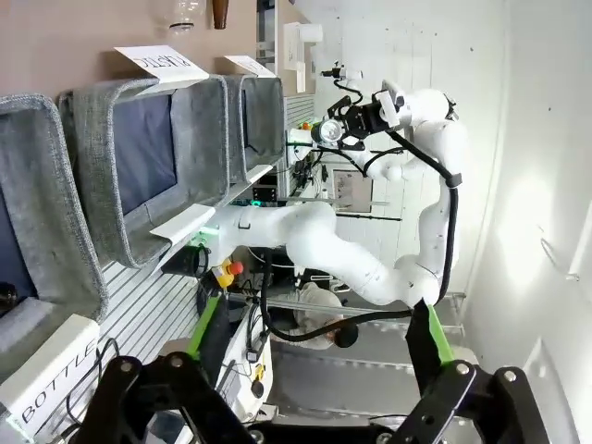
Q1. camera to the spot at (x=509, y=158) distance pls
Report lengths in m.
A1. That's 2.76 m.

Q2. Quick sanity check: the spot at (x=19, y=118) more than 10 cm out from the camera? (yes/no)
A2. yes

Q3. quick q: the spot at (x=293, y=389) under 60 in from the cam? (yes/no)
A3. no

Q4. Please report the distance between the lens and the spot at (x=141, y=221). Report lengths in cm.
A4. About 48 cm.

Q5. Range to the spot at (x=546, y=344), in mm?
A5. Depth: 1918 mm.

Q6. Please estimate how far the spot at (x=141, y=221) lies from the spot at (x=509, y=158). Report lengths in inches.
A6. My estimate is 130 in.

